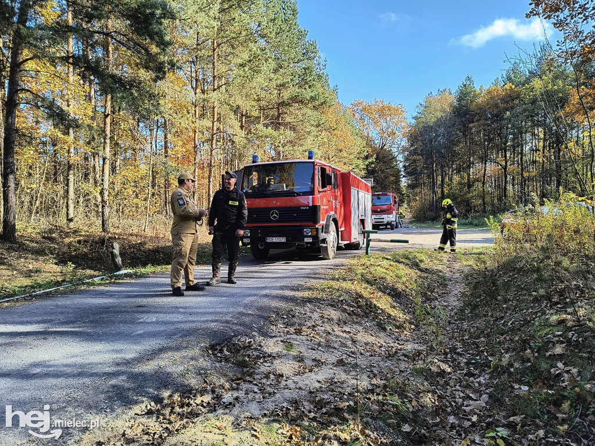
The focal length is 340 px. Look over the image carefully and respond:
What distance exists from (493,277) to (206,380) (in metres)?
7.27

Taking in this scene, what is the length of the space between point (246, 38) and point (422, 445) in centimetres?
1869

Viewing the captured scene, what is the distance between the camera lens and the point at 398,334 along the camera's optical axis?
588 centimetres

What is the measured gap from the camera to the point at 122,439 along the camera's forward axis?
2.45 meters

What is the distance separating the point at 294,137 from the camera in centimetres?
2709

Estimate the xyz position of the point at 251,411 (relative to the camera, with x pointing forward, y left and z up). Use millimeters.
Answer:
(2971, 398, -1643)

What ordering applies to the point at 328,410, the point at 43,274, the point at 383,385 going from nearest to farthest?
the point at 328,410 → the point at 383,385 → the point at 43,274

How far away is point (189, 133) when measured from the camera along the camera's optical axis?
22.2 metres

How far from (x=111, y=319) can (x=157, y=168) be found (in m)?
11.7

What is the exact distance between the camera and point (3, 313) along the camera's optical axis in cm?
522

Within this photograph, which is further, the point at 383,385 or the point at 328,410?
the point at 383,385

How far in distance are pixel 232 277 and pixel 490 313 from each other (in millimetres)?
5129

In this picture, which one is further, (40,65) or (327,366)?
(40,65)

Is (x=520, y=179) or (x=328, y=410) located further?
(x=520, y=179)

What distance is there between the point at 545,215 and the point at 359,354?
21.2ft

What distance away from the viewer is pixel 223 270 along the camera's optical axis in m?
9.77

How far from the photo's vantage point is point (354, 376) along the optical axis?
384cm

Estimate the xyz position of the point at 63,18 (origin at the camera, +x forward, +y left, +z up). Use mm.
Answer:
(15094, 10383, 9045)

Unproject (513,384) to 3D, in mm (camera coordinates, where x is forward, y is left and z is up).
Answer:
(3975, -2517, -1880)

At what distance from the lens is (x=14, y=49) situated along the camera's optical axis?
34.7 ft

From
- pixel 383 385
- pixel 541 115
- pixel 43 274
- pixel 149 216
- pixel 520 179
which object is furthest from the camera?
pixel 520 179

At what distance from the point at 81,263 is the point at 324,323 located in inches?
378

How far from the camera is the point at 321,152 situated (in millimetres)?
33562
